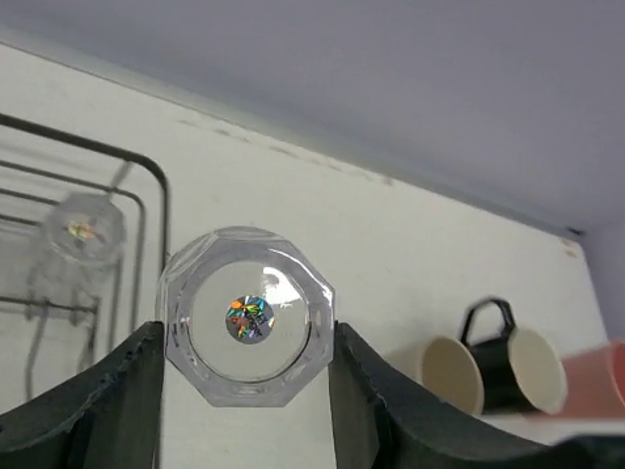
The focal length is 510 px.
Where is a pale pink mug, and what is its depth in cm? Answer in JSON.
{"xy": [609, 377], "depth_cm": 53.1}
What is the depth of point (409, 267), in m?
0.606
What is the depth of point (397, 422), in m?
0.076
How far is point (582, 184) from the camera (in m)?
0.743
